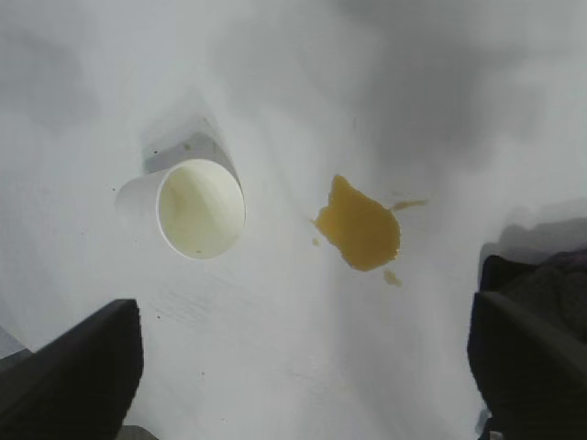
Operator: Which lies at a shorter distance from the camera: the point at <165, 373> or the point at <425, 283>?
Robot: The point at <425, 283>
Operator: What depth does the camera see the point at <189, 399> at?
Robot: Approx. 41.6 centimeters
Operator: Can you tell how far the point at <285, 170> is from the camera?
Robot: Approx. 30.8 centimeters
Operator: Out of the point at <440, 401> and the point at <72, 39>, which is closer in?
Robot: The point at <440, 401>
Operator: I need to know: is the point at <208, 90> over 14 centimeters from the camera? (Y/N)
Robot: Y
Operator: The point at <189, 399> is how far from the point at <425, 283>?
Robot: Approx. 25.5 centimeters
